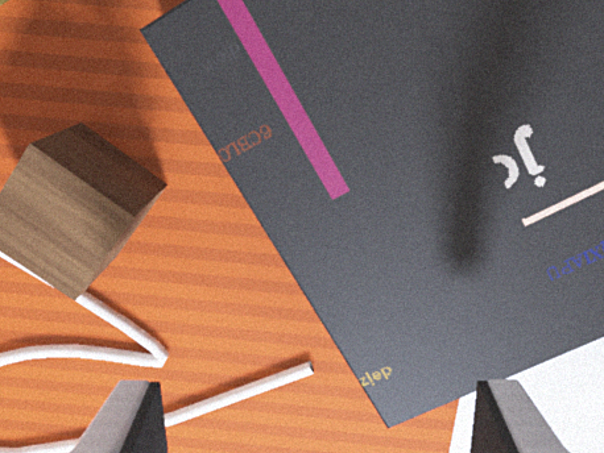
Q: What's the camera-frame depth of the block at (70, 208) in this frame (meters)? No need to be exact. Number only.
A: 0.14
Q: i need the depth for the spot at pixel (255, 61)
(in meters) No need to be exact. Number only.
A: 0.13
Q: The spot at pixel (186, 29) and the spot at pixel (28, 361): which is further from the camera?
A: spot at pixel (28, 361)
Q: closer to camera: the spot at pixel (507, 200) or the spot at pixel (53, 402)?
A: spot at pixel (507, 200)
